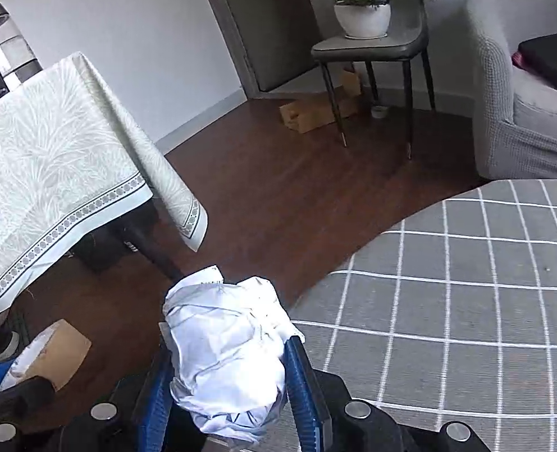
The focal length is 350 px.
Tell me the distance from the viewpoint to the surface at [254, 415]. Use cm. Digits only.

8.9

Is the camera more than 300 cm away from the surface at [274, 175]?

no

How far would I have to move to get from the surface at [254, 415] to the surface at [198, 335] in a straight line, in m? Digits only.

0.029

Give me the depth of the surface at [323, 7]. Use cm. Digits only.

232.8

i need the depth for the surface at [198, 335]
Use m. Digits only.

0.090

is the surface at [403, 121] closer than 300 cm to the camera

yes

